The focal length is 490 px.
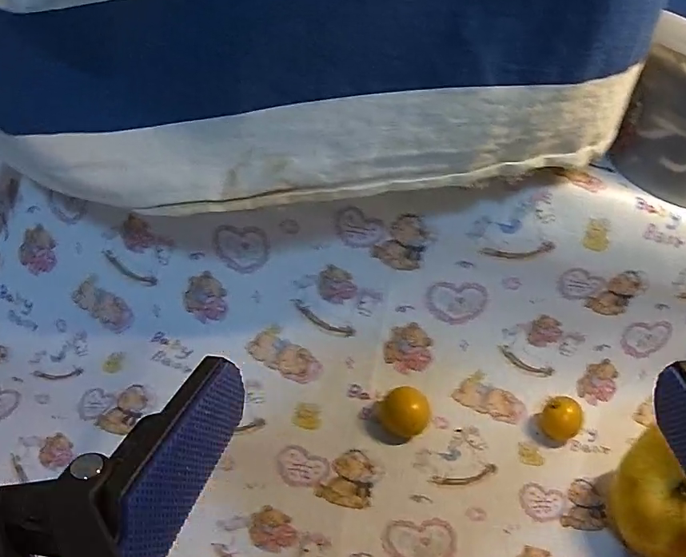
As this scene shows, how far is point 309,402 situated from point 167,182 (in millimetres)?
149

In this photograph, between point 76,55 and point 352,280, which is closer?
point 76,55

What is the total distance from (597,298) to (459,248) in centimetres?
9.3

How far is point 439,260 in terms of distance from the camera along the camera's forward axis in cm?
27.2

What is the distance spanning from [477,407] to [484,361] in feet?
0.10

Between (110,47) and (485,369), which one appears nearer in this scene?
(110,47)

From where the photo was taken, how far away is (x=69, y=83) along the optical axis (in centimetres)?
19.4

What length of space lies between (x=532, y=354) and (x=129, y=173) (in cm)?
25.6

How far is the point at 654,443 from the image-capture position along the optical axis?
0.20 m

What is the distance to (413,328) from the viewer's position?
301mm

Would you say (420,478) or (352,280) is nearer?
(420,478)

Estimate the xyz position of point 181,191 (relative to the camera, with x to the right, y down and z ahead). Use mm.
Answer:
(-75, -37, 214)

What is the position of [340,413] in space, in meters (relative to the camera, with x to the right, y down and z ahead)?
(-0.004, 0.079, 0.282)

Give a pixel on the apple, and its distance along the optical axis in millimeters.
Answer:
[656,510], 180 millimeters

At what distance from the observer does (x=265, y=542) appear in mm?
211

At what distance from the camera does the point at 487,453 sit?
10.49 inches

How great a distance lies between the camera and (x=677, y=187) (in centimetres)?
23.5

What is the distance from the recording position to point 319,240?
0.28 metres
